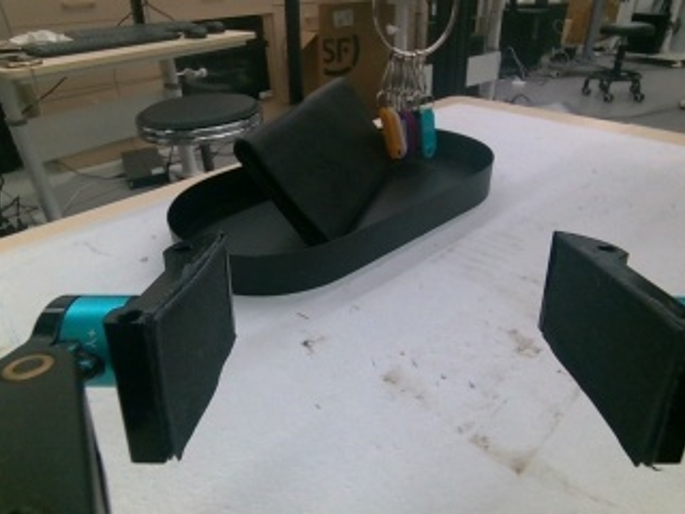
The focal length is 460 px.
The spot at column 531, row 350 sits 24.2 cm from the camera.
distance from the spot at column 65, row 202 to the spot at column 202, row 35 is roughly 99.0 cm
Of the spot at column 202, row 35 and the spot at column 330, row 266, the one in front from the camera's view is the spot at column 330, row 266.
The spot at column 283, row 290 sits 29.0 cm from the camera.
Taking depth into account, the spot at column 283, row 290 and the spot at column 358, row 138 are 18.5 cm apart.
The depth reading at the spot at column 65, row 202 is 195.7 cm.
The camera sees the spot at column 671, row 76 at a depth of 360.0 cm.
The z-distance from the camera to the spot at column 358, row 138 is 41.4 cm.
